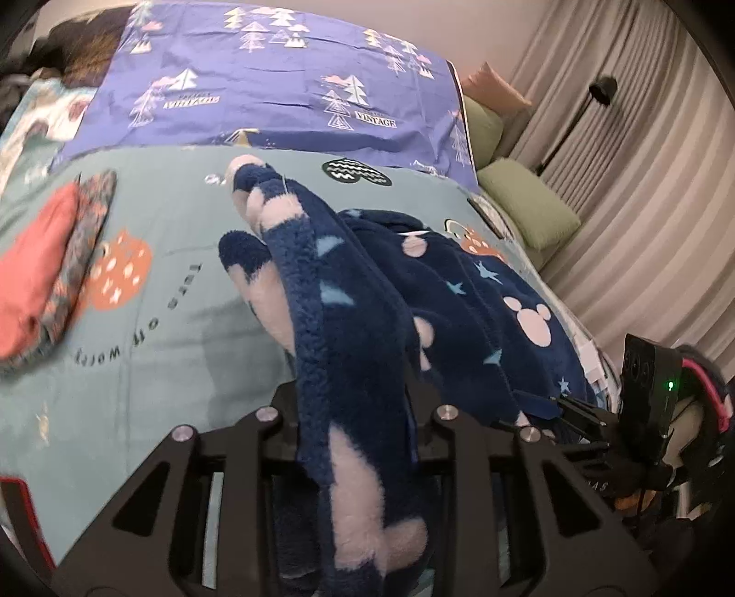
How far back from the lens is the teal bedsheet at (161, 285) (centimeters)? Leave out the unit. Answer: 21.5
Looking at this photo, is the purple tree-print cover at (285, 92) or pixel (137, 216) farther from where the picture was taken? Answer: purple tree-print cover at (285, 92)
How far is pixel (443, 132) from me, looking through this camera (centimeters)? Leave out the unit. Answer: 97.1
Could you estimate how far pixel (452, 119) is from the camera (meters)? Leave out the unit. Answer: 1.004
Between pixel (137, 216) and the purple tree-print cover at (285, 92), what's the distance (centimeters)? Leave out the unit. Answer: 63.4
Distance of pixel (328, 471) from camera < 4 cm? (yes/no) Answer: no
